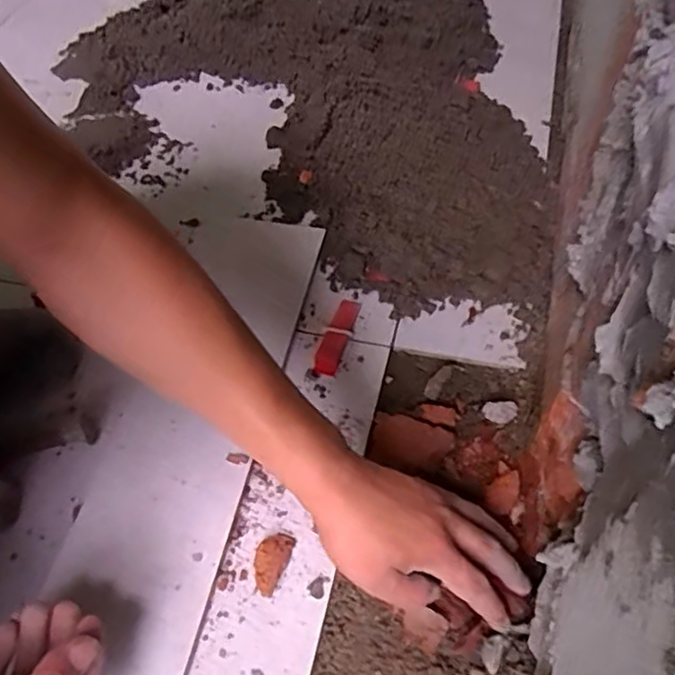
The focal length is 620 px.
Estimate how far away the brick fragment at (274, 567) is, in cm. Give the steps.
Edge pixels: (288, 534), (259, 592)
Real size ≈ 4.9 cm
Apparent size = sqrt((288 - 259)^2 + (592 - 534)^2) = 65 px
Distance from the camera = focal length * real size / apparent size = 620 * 4.9 / 65 = 46.7 cm
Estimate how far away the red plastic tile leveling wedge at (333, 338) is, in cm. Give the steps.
Edge pixels: (351, 300), (320, 375)
Real size ≈ 7.9 cm
Apparent size = sqrt((351 - 320)^2 + (375 - 300)^2) = 81 px
Distance from the camera = focal length * real size / apparent size = 620 * 7.9 / 81 = 60.5 cm
